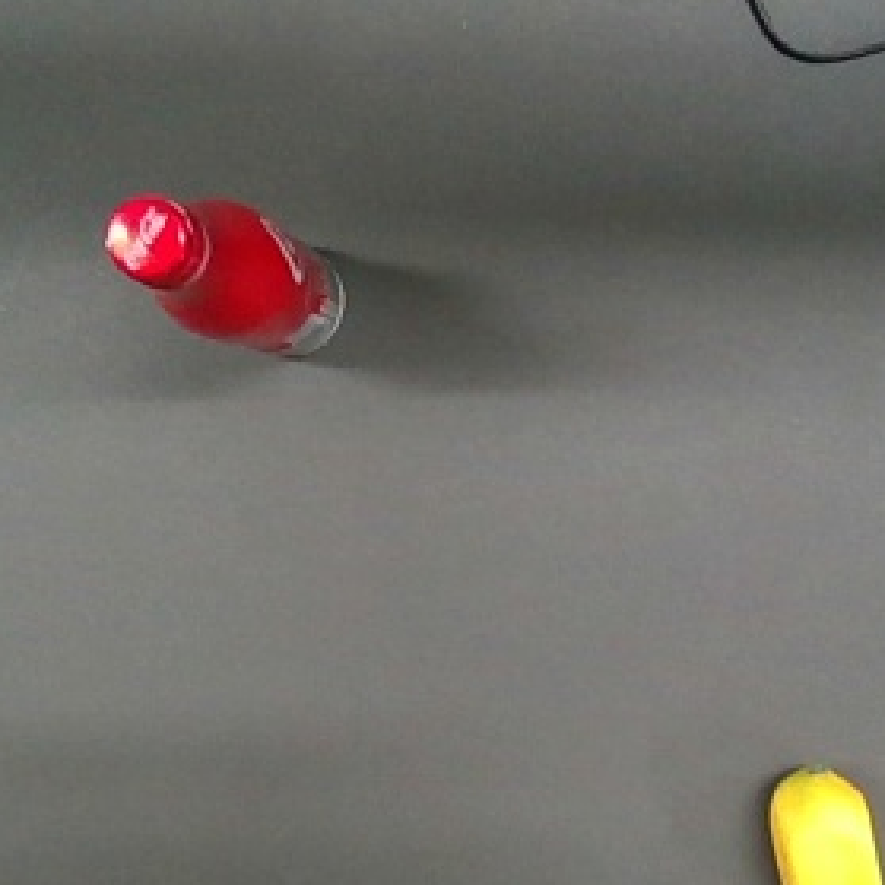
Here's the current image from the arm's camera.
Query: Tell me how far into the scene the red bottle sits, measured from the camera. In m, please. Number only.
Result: 0.434
